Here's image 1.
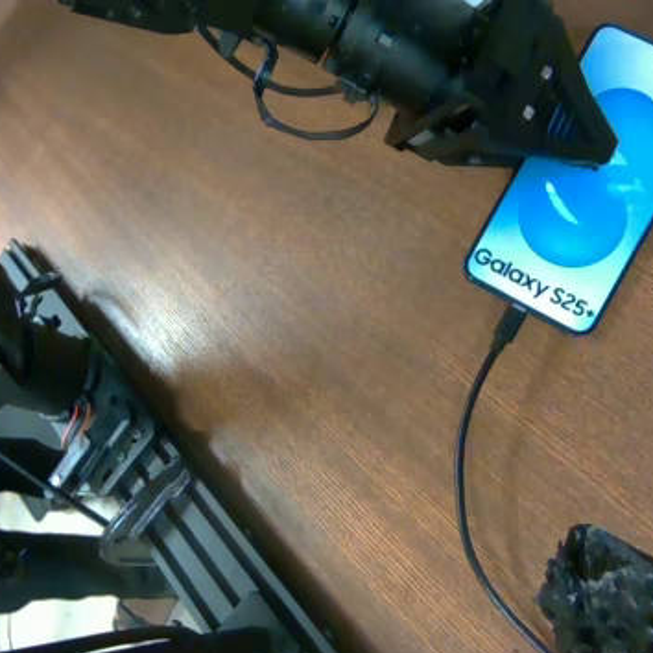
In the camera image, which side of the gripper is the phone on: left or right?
Right

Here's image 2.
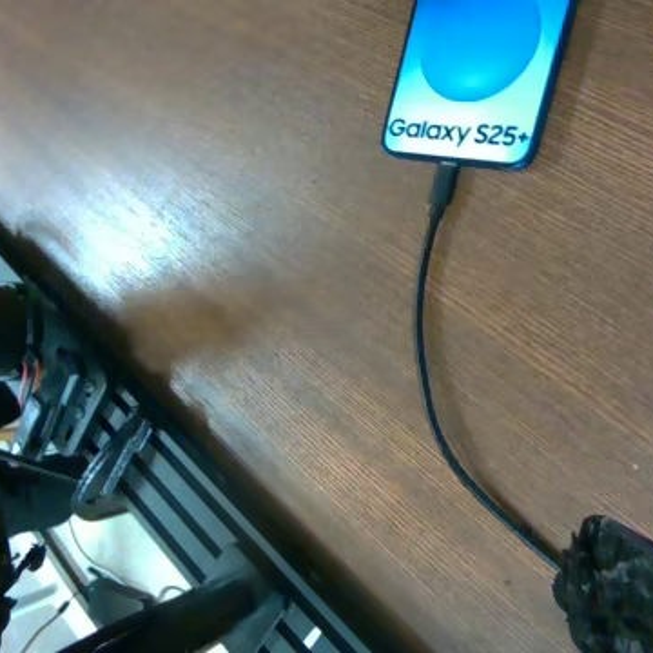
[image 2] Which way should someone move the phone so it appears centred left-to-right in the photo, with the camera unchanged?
Left

